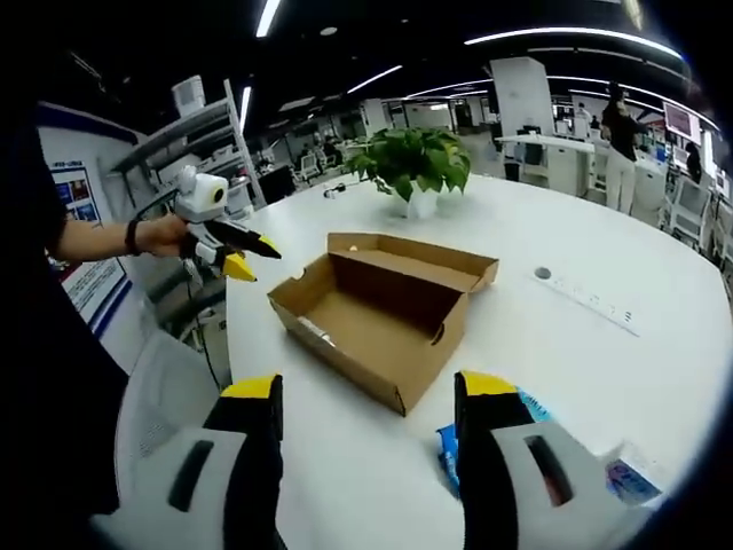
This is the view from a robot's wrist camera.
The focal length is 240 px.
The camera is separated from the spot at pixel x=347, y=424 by 27 centimetres.
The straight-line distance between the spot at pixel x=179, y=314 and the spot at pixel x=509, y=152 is 514 centimetres.
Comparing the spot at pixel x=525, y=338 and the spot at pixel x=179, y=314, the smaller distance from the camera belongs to the spot at pixel x=525, y=338.
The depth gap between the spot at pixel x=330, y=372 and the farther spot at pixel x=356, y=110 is 496 centimetres.
